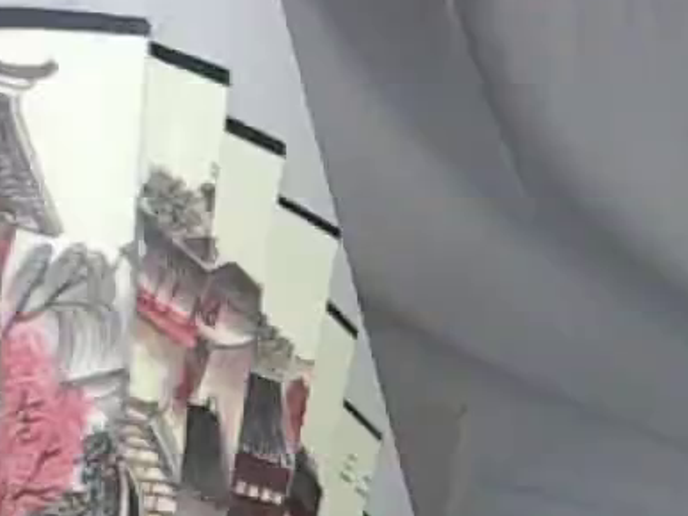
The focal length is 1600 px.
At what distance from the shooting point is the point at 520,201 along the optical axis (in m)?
1.739

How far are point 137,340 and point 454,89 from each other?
129.2 centimetres

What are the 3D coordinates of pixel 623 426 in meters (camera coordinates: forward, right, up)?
(2.093, 0.368, -0.223)

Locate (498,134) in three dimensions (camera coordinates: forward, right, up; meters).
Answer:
(1.653, 0.159, 0.128)

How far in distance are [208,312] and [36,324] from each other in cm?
9.2

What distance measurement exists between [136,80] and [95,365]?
55 mm

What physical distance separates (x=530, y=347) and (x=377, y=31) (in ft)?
1.861

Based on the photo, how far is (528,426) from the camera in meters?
2.117

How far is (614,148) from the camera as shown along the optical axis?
1.650 meters

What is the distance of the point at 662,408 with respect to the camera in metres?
2.052

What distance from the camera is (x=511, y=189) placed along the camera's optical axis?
172.3 cm

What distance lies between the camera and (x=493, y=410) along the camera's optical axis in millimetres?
2095

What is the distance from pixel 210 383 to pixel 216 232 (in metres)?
0.037

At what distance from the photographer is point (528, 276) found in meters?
1.856

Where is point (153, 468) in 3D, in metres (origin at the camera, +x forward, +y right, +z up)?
(0.355, -0.041, -0.046)

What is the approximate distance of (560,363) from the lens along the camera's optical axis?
1.995 meters

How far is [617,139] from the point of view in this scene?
1.640 metres
